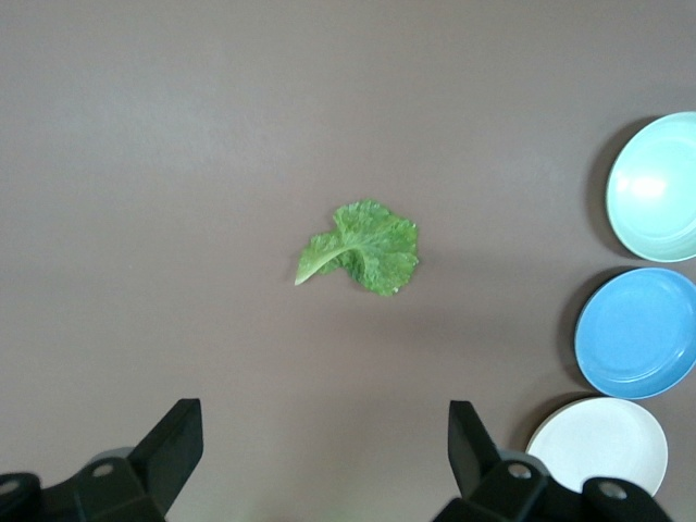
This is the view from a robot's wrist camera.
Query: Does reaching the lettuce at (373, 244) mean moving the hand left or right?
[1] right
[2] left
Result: [1] right
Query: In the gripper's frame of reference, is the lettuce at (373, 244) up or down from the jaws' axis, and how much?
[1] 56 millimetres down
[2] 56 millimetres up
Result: [2] 56 millimetres up
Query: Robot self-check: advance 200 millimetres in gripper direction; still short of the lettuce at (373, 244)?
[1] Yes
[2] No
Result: [1] Yes
